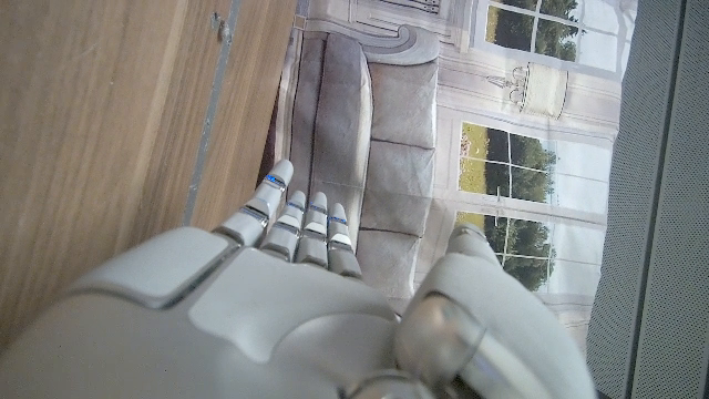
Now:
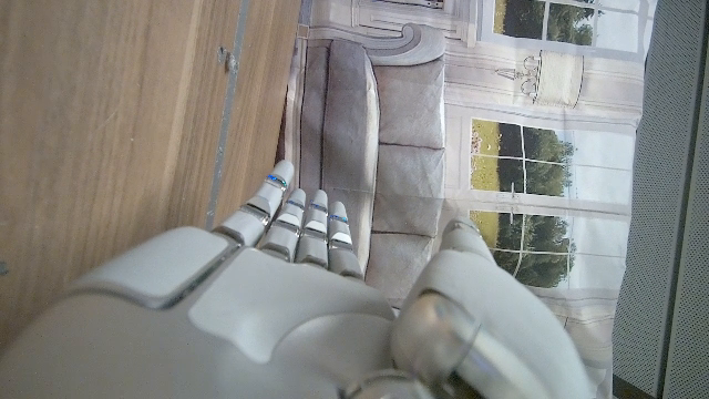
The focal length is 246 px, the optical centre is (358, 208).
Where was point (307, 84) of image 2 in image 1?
[301, 75]
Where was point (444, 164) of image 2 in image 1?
[434, 164]
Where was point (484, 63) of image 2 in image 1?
[475, 70]
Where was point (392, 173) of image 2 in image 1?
[383, 170]
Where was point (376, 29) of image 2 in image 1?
[372, 27]
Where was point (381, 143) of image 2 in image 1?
[373, 139]
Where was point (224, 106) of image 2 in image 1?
[214, 77]
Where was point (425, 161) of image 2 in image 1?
[416, 160]
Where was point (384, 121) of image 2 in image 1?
[377, 117]
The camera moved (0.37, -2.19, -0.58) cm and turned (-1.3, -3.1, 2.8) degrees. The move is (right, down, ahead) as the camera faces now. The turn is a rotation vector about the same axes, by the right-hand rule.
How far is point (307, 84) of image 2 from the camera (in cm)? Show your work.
Match in image 1: (301, 75)
Lens distortion: small, but non-square pixels can throw off triangulation
Depth by eye ≈ 52.5 cm
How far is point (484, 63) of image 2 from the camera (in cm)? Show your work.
Match in image 1: (475, 70)
Lens distortion: small, but non-square pixels can throw off triangulation
Depth by eye ≈ 56.2 cm
